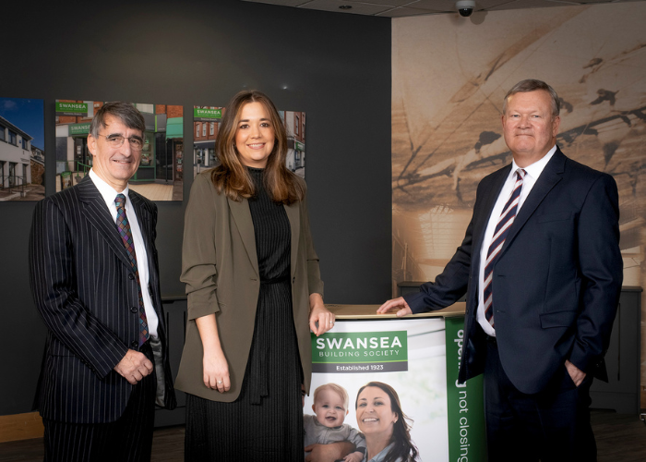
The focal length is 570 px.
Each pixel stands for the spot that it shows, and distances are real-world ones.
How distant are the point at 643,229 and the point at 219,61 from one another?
3745 millimetres

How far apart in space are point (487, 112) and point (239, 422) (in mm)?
3839

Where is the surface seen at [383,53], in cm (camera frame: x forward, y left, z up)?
(510, -54, 160)

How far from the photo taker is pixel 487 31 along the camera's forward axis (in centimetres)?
498

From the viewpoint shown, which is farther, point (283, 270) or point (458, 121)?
point (458, 121)

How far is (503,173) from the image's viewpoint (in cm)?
244

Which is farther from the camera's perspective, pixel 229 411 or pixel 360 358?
pixel 360 358

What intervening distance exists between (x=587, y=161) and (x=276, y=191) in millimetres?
3606

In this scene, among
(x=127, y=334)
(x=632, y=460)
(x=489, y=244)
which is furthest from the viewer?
(x=632, y=460)

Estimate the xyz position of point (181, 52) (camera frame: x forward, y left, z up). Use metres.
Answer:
(4.44, 1.11, 1.40)

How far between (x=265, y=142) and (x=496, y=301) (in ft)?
3.41

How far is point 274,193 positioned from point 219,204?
23 centimetres

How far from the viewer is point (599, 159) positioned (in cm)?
476

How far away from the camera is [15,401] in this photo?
158 inches

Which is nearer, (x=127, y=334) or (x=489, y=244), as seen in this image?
(x=127, y=334)

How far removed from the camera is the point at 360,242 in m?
5.12

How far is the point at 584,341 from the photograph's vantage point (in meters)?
2.00

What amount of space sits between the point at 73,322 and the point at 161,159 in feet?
9.08

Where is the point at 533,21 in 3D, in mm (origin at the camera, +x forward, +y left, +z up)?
(4906, -1825, 1809)

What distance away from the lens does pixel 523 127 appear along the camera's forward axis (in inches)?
86.1

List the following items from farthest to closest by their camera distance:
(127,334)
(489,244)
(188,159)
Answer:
1. (188,159)
2. (489,244)
3. (127,334)

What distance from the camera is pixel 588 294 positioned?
2021 mm

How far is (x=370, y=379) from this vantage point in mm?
2389
